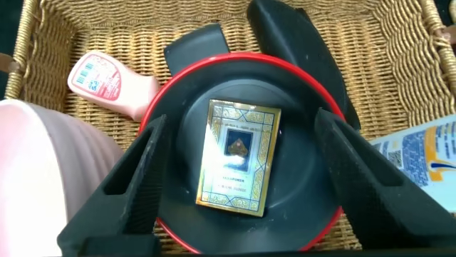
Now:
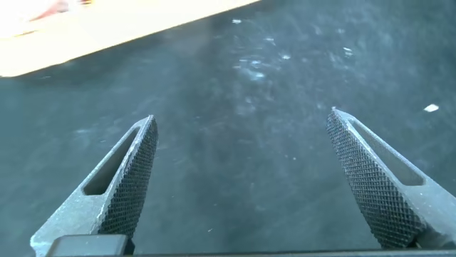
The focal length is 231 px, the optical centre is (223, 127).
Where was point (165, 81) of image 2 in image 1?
out of view
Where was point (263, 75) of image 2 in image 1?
out of view
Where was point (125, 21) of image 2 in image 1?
out of view
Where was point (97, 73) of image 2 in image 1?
out of view
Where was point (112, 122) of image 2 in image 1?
out of view
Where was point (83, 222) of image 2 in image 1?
on the gripper
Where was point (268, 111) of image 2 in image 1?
out of view
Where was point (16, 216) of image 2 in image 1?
out of view
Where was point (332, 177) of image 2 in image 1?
out of view
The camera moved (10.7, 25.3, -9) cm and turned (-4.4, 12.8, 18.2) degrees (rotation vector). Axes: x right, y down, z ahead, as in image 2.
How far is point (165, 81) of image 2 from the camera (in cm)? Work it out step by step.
Same point in image 1: out of view, so can't triangulate
Estimated depth ≈ 30.7 cm
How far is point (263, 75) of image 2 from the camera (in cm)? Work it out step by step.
Same point in image 1: out of view, so can't triangulate
Estimated depth ≈ 32.5 cm
